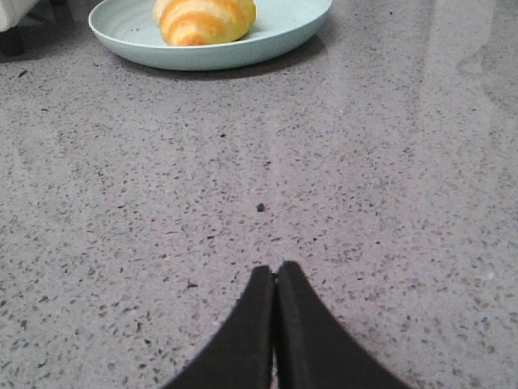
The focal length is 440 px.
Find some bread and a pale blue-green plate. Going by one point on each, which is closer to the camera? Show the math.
Bread: at (205, 8), depth ≈ 32.8 cm
Pale blue-green plate: at (291, 4), depth ≈ 41.4 cm
Depths: 32.8 < 41.4
Closer: bread
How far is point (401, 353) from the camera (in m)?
0.144
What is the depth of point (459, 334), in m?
0.149
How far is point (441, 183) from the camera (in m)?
0.211
